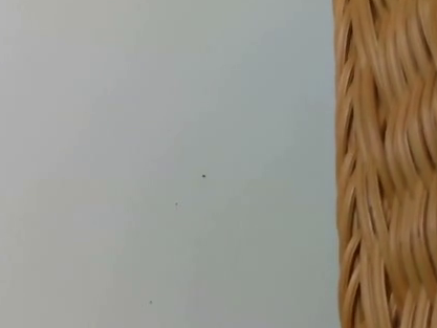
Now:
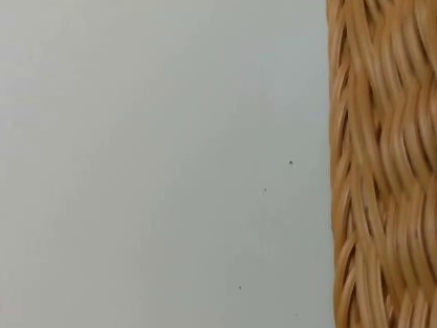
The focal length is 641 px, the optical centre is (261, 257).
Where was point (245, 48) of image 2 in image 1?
[158, 61]
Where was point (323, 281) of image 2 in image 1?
[241, 292]
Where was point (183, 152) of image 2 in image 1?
[91, 166]
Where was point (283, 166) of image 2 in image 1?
[199, 177]
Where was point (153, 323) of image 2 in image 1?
out of view
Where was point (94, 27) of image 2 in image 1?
out of view
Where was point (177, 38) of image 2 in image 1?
[85, 52]
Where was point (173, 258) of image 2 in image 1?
[79, 273]
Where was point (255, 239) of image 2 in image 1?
[168, 252]
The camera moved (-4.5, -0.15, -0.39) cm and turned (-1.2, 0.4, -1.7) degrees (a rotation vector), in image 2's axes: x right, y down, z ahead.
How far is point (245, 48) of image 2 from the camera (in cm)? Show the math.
In image 1: (158, 61)
Lens distortion: small
Without the rotation = (158, 61) rotated by (1.2, -0.4, 1.7) degrees = (159, 43)
Parallax in x = 159 − 245 = -86 px
Pixels from centre = 159 − 261 = -102 px
Depth = (focal length × move right − pixels from centre × move ahead) / parallax = (641 × (-4.5) − (-102) × (-0.39)) / (-86) = (-2884.5 − 39.78) / (-86) = -2924.28 / (-86) = 34.0 cm
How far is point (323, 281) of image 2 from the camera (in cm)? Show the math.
In image 1: (241, 292)
Lens distortion: small
Without the rotation = (241, 292) rotated by (1.2, -0.4, 1.7) degrees = (236, 278)
Parallax in x = 236 − 323 = -87 px
Pixels from centre = 236 − 261 = -25 px
Depth = (focal length × move right − pixels from centre × move ahead) / parallax = (641 × (-4.5) − (-25) × (-0.39)) / (-87) = (-2884.5 − 9.75) / (-87) = -2894.25 / (-87) = 33.3 cm
